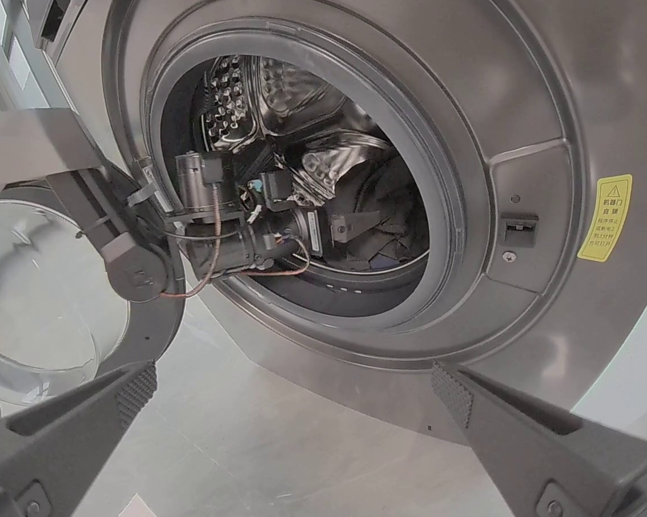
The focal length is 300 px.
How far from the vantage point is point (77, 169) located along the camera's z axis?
178 millimetres

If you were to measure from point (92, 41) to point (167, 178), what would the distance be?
170 mm

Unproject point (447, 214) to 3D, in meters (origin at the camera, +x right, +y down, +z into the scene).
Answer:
(0.076, -0.025, 0.174)

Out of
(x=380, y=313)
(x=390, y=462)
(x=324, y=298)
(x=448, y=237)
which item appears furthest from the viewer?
(x=390, y=462)

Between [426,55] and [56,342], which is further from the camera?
[56,342]

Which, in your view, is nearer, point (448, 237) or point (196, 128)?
point (448, 237)

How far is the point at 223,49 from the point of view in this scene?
0.15 m

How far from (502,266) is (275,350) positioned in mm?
427

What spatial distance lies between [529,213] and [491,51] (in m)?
0.09

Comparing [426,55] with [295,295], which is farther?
[295,295]

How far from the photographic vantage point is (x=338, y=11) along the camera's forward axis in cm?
11.7

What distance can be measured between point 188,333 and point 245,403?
1.073 feet

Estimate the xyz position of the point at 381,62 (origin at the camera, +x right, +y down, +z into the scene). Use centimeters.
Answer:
(3.2, -9.7, 13.0)

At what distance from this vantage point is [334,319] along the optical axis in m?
0.34

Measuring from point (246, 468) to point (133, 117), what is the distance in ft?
2.05

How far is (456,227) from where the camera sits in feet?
0.58

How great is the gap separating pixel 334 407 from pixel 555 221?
21.50 inches

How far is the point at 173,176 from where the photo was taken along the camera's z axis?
0.985 ft

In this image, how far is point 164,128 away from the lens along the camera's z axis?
244 millimetres

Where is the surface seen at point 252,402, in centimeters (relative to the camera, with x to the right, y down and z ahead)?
(-15.1, 32.3, 62.5)

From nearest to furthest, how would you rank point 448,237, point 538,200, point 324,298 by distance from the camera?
1. point 538,200
2. point 448,237
3. point 324,298

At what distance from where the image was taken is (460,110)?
130 mm

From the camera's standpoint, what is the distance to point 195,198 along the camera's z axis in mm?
232
